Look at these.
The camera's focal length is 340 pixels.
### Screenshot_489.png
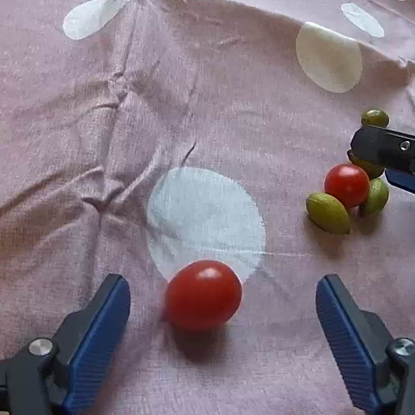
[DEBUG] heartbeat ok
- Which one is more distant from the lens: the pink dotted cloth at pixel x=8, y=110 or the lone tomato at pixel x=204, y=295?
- The pink dotted cloth
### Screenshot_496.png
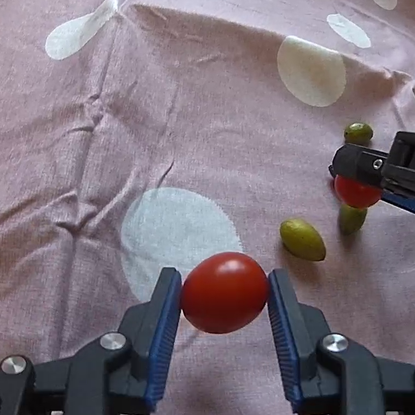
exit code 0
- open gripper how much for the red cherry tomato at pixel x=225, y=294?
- 31 millimeters
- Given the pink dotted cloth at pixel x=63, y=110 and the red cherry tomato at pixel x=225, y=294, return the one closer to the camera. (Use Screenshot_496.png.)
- The red cherry tomato
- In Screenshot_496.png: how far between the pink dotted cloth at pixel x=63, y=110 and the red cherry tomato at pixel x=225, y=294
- 124 millimeters
